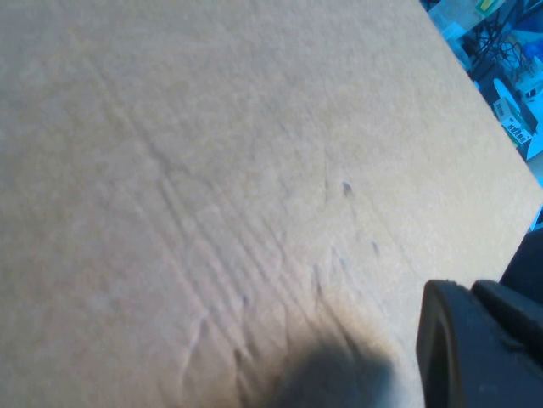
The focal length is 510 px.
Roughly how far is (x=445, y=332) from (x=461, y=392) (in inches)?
0.87

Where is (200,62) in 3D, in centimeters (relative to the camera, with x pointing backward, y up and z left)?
(-15.5, 4.4, 2.0)

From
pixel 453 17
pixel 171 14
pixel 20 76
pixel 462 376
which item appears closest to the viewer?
pixel 462 376

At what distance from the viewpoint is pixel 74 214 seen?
0.352 ft

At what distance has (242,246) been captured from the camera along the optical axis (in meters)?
0.134

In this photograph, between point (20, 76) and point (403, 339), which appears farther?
point (403, 339)

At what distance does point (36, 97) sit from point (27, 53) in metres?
0.011

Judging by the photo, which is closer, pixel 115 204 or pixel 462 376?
pixel 462 376

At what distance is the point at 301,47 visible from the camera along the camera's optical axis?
0.651 ft

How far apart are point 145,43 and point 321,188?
0.069 m

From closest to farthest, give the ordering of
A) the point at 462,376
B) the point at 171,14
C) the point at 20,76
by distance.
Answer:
the point at 462,376, the point at 20,76, the point at 171,14

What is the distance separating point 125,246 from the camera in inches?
4.41

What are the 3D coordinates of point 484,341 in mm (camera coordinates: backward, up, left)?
(-88, -22, -37)

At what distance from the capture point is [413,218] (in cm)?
19.8

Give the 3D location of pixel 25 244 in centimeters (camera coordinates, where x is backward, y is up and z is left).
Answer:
(-9.9, -0.6, 4.6)

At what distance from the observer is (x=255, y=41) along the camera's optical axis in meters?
0.179

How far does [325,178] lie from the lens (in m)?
0.171

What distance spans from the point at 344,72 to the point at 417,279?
8.9 centimetres

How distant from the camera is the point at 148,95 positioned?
135 millimetres

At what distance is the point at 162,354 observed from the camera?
0.107 meters

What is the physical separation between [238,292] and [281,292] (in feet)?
0.046

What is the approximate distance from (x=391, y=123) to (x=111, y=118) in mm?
133
